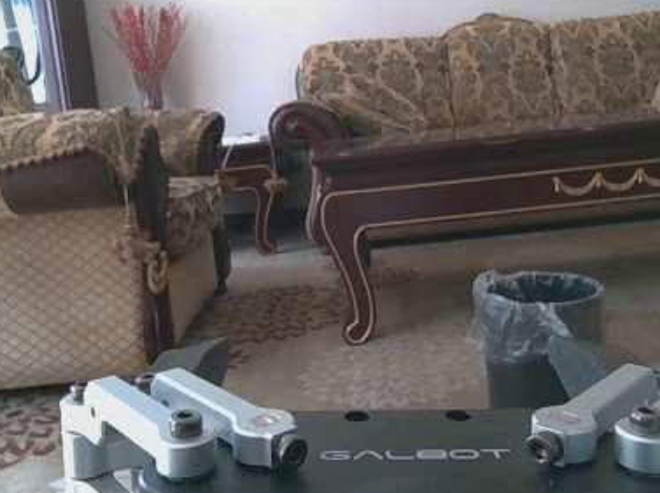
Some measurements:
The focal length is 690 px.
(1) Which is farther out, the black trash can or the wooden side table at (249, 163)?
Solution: The wooden side table.
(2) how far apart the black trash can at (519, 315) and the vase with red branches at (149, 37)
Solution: 298.7 cm.
